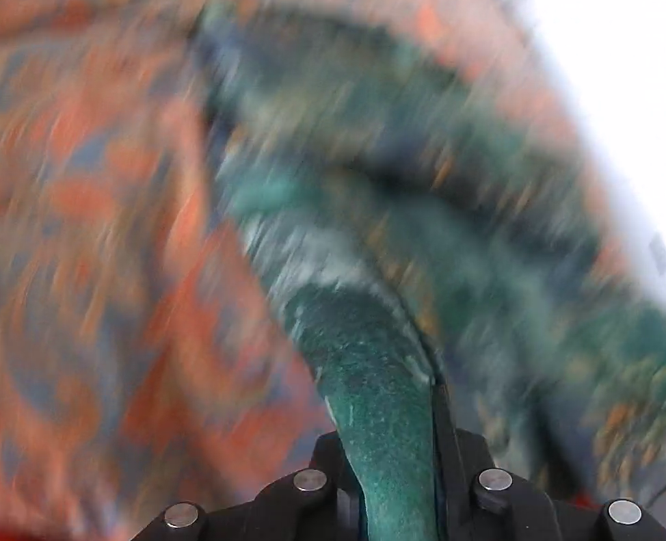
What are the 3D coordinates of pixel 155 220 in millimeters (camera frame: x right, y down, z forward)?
(-110, -31, 243)

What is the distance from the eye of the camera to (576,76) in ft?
5.612

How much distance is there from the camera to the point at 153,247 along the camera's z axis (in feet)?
0.777

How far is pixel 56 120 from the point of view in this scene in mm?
225

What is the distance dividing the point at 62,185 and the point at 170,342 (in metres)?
0.118

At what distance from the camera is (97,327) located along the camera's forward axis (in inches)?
8.09

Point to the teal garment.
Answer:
(402, 221)

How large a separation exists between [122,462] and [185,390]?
5.4 centimetres

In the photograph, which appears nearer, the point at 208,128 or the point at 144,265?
the point at 144,265

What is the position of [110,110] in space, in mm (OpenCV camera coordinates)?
(-162, -114, 256)

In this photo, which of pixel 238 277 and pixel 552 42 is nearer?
pixel 238 277

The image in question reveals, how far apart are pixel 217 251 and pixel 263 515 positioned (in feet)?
0.656

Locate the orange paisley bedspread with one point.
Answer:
(26, 180)

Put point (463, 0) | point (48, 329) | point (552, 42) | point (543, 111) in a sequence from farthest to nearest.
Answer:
1. point (552, 42)
2. point (463, 0)
3. point (543, 111)
4. point (48, 329)

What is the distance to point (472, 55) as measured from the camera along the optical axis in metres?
0.654

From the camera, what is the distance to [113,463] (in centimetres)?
17.3

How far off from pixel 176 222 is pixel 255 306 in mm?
74

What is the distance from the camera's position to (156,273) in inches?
9.18

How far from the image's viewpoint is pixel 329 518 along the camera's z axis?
0.071 m
